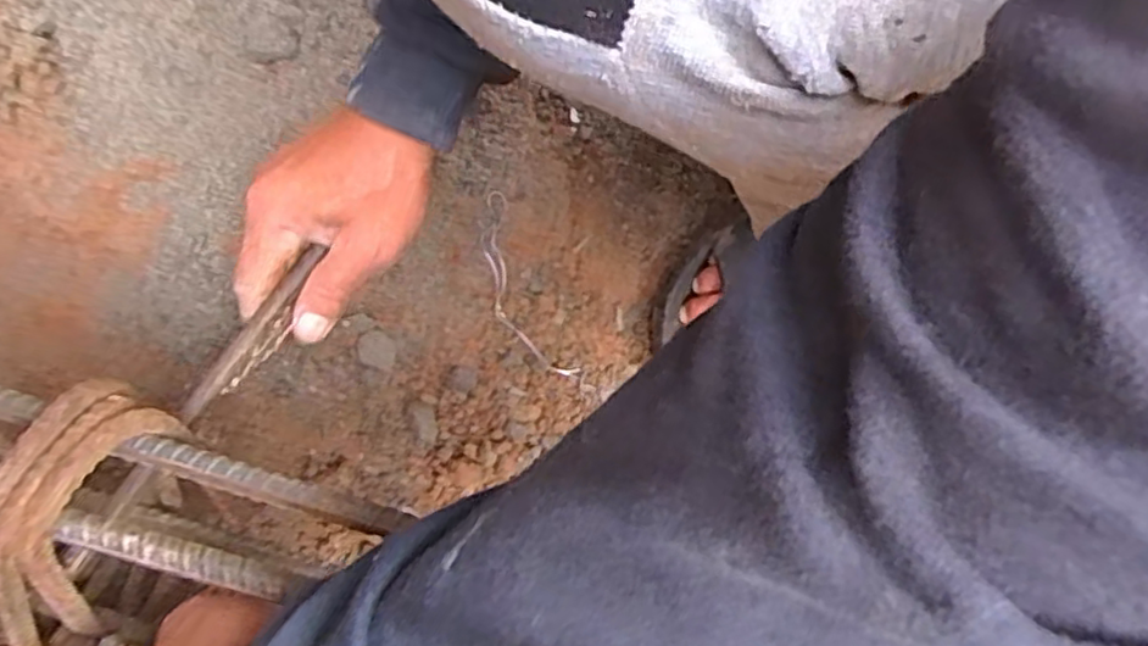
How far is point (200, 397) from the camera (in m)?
0.374
